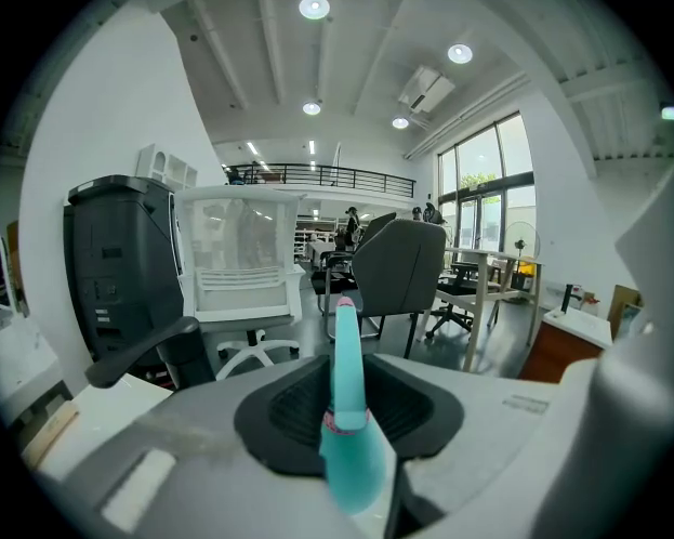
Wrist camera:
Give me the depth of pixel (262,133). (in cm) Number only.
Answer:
440.4
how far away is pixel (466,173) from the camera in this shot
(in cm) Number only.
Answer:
335.8
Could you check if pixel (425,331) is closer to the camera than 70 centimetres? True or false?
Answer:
False
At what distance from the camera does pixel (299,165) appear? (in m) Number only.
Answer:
4.851
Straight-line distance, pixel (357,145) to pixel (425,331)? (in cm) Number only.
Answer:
590.2
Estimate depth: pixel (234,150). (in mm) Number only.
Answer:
5129
